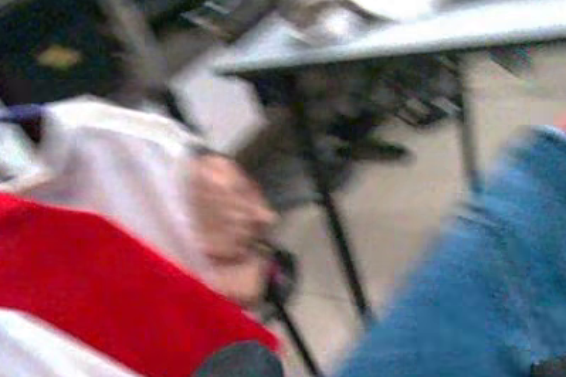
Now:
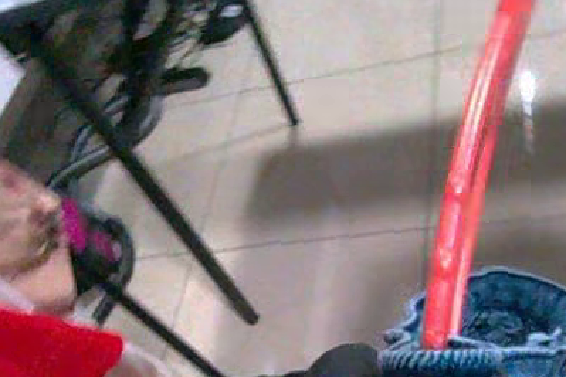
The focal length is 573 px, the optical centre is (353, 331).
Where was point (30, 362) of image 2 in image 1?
[206, 335]
